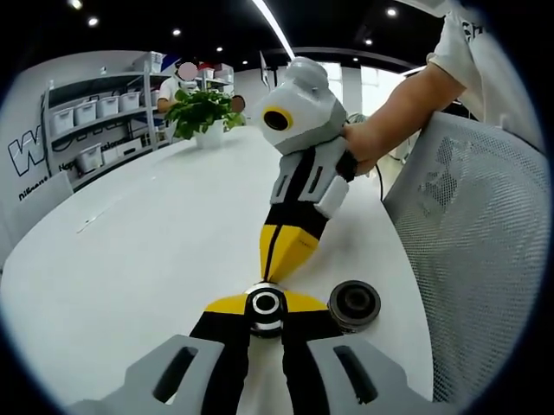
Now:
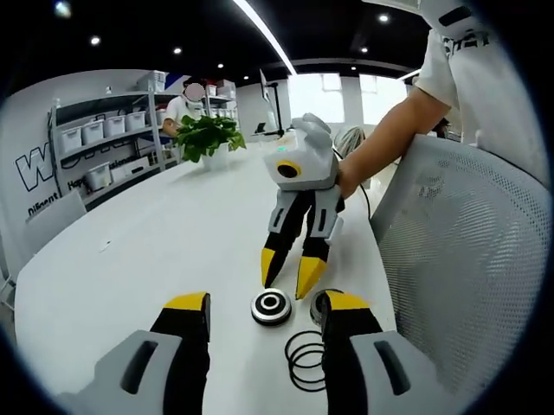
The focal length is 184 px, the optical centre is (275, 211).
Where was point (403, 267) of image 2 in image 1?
[425, 254]
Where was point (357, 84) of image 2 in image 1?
[358, 75]
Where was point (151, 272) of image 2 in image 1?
[126, 254]
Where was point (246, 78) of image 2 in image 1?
[245, 62]
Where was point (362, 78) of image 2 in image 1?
[363, 70]
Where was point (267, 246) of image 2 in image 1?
[267, 222]
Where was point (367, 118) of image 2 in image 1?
[366, 110]
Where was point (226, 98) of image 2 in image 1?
[223, 82]
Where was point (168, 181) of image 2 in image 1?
[159, 159]
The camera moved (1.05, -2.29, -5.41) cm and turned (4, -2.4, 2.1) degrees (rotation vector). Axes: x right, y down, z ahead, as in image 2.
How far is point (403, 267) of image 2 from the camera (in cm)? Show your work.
Same point in image 1: (425, 254)
Lens distortion: too large to triangulate
Depth by eye: about 21.1 cm
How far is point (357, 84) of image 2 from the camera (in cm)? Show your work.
Same point in image 1: (358, 75)
Lens distortion: too large to triangulate
Depth by eye: about 410.8 cm
